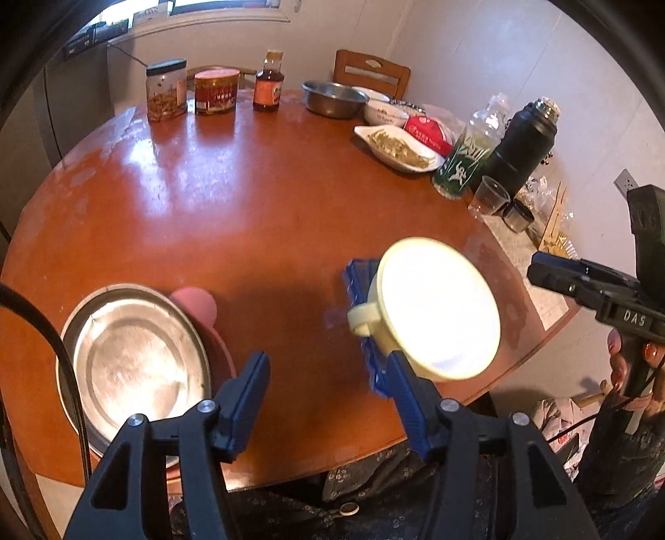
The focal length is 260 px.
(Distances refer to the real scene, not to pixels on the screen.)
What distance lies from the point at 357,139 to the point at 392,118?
0.109 m

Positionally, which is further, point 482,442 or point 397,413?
point 397,413

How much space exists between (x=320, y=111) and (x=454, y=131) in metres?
0.301

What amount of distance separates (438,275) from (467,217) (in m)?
0.309

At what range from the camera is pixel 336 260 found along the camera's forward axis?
28.0 cm

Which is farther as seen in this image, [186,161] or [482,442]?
[186,161]

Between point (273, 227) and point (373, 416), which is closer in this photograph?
point (373, 416)

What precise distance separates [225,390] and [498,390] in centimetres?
116.4

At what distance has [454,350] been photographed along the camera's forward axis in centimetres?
15.1

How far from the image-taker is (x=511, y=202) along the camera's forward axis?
0.426 metres

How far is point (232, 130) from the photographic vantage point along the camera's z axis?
38.6 centimetres

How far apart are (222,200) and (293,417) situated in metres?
0.260

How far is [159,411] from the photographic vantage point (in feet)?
0.474

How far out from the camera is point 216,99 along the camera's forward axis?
38.0 cm

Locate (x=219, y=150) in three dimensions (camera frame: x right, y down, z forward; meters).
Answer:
(-0.180, -0.226, 0.343)

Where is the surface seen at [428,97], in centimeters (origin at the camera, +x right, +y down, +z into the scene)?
(48.3, -94.4, 91.6)

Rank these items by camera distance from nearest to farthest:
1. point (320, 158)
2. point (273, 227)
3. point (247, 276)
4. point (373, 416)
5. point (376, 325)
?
point (376, 325) < point (373, 416) < point (247, 276) < point (273, 227) < point (320, 158)

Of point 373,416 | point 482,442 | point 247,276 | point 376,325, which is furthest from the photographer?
point 247,276

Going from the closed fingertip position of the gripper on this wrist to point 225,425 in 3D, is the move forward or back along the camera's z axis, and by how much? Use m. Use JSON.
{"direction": "back", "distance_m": 0.062}

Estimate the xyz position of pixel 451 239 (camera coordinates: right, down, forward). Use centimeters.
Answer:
(18.9, -7.9, 35.9)

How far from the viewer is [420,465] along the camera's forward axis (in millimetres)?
282

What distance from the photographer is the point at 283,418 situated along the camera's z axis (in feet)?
0.611

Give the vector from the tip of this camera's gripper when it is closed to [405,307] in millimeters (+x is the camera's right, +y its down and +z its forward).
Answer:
(48, -24, 28)

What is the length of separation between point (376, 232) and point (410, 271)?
156mm

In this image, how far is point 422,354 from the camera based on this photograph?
14.3cm

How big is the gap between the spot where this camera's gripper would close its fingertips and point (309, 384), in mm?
90

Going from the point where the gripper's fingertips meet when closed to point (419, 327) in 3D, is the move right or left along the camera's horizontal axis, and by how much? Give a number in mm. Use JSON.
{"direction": "right", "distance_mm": 57}
